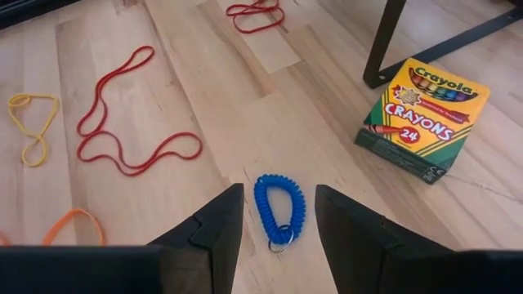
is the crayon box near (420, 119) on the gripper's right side yes
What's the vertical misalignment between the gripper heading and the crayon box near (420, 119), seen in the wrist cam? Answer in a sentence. The crayon box near (420, 119) is 0.2 centimetres up.
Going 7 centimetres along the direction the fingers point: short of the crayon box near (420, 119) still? yes
